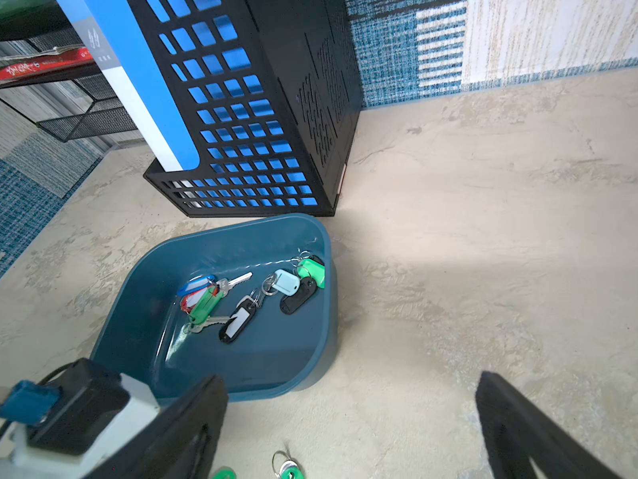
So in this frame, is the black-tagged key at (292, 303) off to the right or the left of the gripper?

Left.

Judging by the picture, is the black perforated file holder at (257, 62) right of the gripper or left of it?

Left.

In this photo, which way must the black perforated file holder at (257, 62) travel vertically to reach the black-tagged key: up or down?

Down.

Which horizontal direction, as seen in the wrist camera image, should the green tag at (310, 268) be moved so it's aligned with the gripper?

Right.

